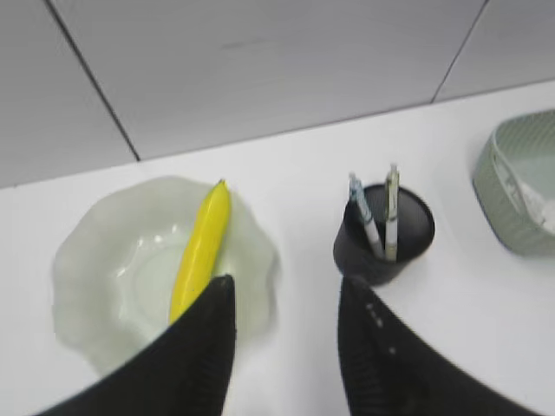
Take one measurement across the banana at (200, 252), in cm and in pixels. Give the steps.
Physical span ≈ 3.3 cm
Edges: (185, 248), (217, 258)
Apparent span = √((217 - 185)² + (258 - 248)²) = 34 px
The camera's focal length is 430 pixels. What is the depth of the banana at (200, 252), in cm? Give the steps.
Depth = focal length × physical span / apparent span = 430 × 3.3 / 34 = 41.7 cm
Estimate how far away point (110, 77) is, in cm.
40.9
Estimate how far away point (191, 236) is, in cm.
44.1
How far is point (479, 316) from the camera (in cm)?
44.9
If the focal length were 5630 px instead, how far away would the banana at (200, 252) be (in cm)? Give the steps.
Depth = focal length × physical span / apparent span = 5630 × 3.3 / 34 = 546.4 cm
